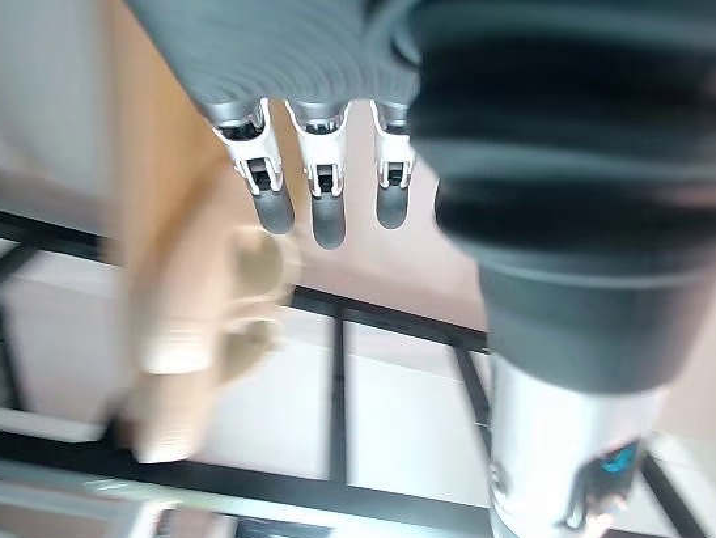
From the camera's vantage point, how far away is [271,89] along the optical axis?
0.246ft

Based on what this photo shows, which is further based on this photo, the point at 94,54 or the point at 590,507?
the point at 94,54

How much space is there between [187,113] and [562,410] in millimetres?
207

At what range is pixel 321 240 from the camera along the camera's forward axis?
18.4 cm

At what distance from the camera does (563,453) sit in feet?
0.222

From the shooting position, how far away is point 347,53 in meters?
0.063

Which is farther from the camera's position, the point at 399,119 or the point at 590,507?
the point at 399,119

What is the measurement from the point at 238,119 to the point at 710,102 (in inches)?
3.10

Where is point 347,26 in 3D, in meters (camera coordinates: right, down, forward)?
(-0.002, -0.034, 0.058)

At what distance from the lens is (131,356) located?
8.96 inches

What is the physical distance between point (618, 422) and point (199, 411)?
25.6cm

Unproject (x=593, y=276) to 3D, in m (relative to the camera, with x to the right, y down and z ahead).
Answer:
(0.031, 0.001, 0.052)

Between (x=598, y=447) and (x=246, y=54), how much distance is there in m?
0.088

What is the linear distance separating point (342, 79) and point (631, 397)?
0.226ft

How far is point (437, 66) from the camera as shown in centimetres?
5.3

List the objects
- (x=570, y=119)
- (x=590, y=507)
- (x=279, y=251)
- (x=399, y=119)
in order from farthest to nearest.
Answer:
(x=279, y=251) > (x=399, y=119) > (x=590, y=507) > (x=570, y=119)

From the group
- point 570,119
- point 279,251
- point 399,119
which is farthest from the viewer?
point 279,251

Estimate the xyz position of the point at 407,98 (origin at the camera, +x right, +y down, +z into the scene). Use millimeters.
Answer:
(9, -30, 72)

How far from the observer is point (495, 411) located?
0.078 meters

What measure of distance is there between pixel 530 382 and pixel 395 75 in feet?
0.183

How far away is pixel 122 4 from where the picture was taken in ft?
0.475

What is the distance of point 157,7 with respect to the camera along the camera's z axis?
0.062m
